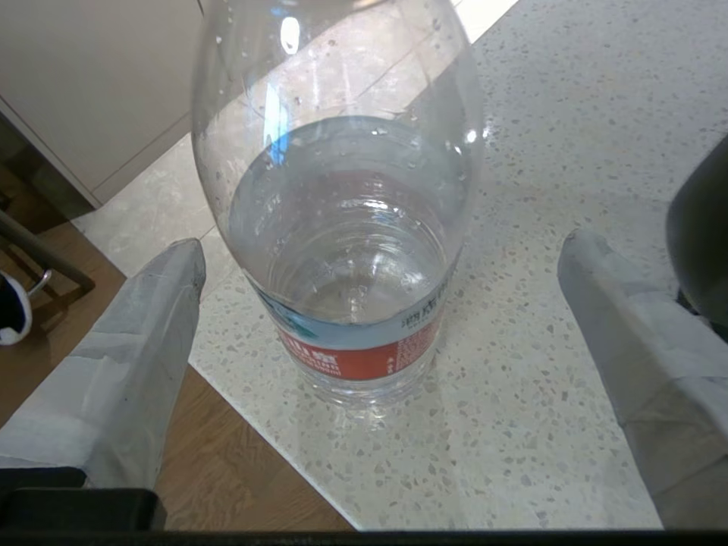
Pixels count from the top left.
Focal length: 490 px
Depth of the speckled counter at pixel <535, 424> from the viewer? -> It's 221 millimetres away.
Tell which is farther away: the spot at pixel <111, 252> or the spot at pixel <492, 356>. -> The farther one is the spot at pixel <111, 252>.
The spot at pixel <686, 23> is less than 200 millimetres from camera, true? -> Nope
